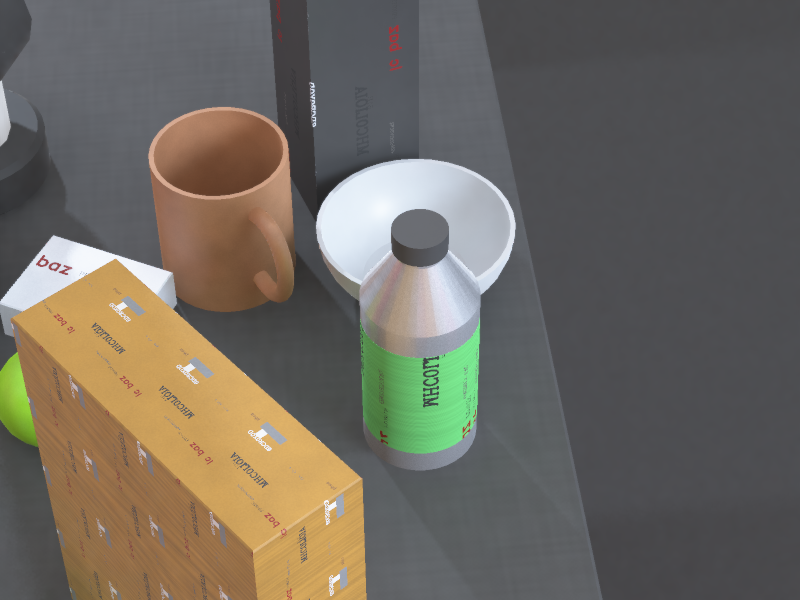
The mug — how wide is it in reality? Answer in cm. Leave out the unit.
8.1
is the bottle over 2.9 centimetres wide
yes
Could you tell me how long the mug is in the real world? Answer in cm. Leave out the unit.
12.3
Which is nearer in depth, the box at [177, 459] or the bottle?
box
